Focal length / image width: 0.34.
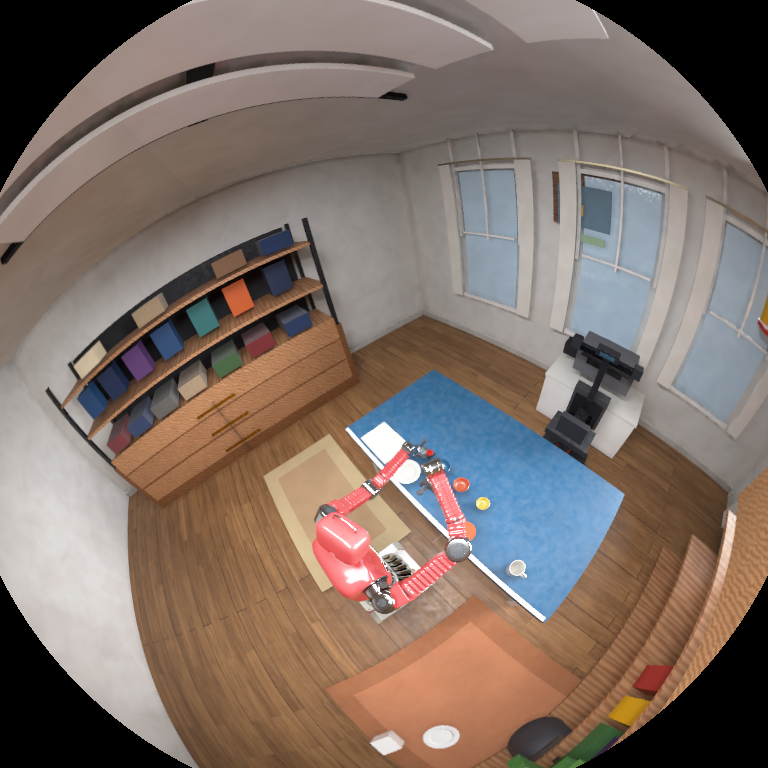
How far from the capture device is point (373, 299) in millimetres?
4015

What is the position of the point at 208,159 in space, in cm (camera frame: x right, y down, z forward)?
(-123.8, -158.4, 102.0)

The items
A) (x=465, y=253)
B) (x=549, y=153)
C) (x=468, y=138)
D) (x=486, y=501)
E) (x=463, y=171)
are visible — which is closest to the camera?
(x=486, y=501)

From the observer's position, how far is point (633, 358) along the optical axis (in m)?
1.607

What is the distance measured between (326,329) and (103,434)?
3.703 meters

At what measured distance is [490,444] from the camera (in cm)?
163.0

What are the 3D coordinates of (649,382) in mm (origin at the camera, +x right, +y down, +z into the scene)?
(2998, -17, 1815)

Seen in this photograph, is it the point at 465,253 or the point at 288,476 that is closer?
the point at 288,476

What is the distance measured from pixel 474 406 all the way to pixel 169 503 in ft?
13.081

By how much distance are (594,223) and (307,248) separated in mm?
3368

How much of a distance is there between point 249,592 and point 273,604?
0.958ft

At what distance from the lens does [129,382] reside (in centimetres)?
199.5

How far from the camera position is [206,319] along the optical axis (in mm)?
2253

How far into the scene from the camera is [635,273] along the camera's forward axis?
56.15 inches

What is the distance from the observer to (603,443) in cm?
195.4

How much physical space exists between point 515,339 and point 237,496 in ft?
13.787

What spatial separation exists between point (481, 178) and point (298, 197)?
2.263 metres

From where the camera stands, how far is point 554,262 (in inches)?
89.01

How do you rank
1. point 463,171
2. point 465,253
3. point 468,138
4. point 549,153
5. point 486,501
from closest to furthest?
point 486,501 < point 549,153 < point 468,138 < point 463,171 < point 465,253

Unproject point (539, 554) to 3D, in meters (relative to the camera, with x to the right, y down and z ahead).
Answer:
(0.845, 0.927, 1.012)

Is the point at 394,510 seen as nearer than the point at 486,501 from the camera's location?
No

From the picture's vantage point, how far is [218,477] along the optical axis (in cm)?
272.1

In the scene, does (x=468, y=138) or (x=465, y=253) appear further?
(x=465, y=253)
